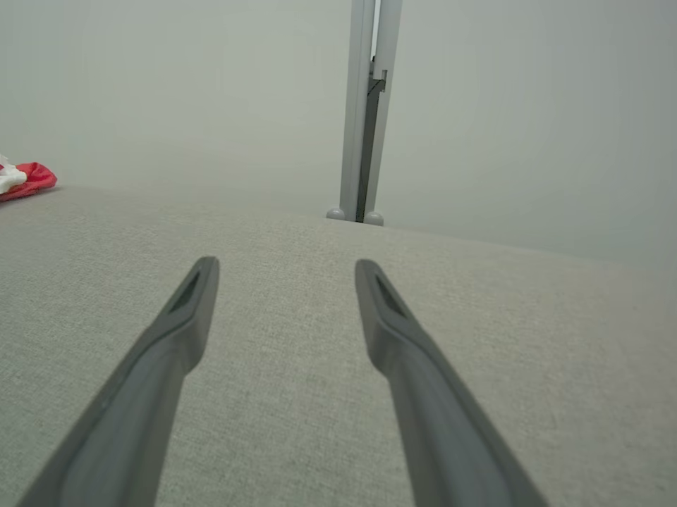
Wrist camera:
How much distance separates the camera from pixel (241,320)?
about 9.7 in
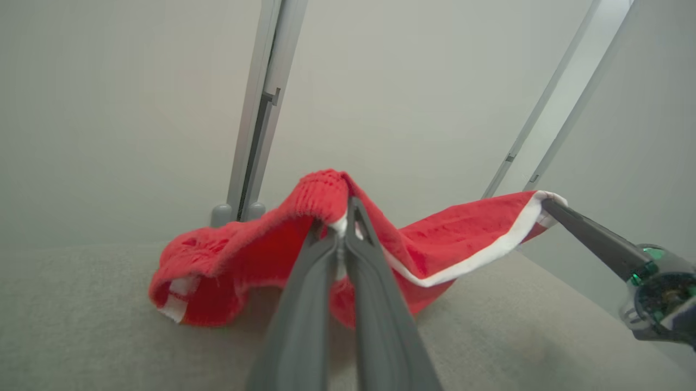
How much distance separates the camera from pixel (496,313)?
about 12.7 in
